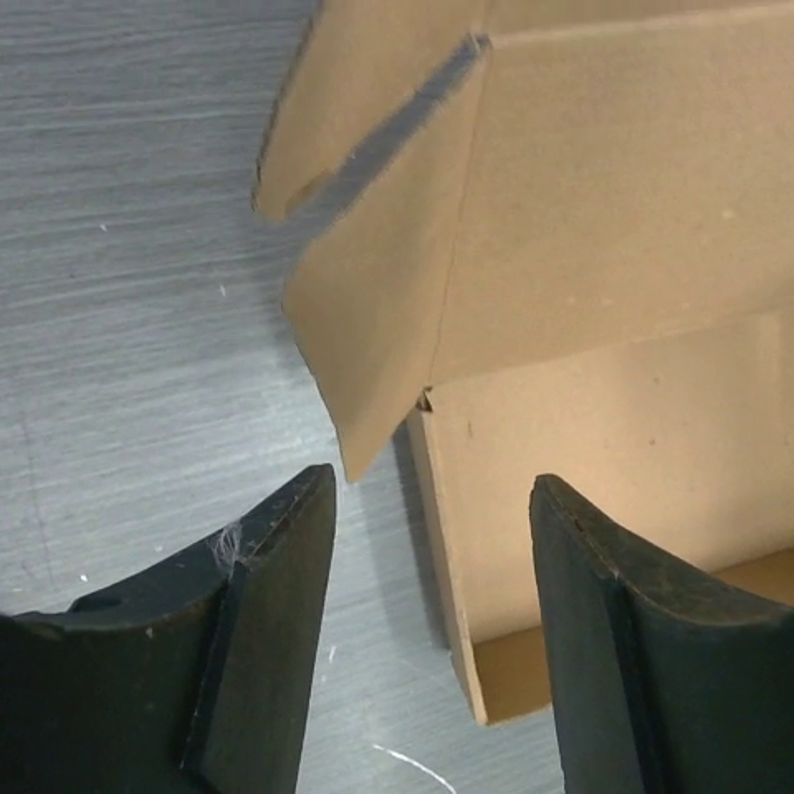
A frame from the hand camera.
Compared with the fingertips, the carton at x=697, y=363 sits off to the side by 0.154 meters to the right.
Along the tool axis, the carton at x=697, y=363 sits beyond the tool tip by 0.174 meters.
